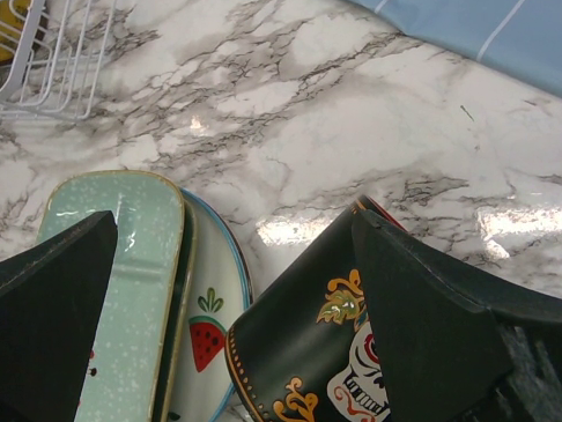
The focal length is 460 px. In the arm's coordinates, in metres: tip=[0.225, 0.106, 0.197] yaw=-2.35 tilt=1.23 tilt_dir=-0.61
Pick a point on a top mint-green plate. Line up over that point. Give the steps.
Top mint-green plate: at (146, 204)
Spot straight below the gripper: (320, 254)
Offset right in the picture ≈ -0.147 m
Offset up in the picture ≈ 0.052 m
Picture right, in the arm's axes = (cos(yaw), sin(yaw)) = (cos(-2.35), sin(-2.35)) = (-0.703, -0.711)
Picture up, in the arm's axes = (-sin(yaw), cos(yaw)) = (0.711, -0.703)
Move = offset right × picture right + offset up × picture up = -0.147 × (-0.703, -0.711) + 0.052 × (0.711, -0.703) = (0.140, 0.068) m
Goal = tip + move = (0.225, 0.106) + (0.140, 0.068) = (0.365, 0.174) m
Length of the move = √(0.140² + 0.068²) = 0.156 m
Lined up already (within 0.02 m)? 0.156 ≥ 0.02, so no
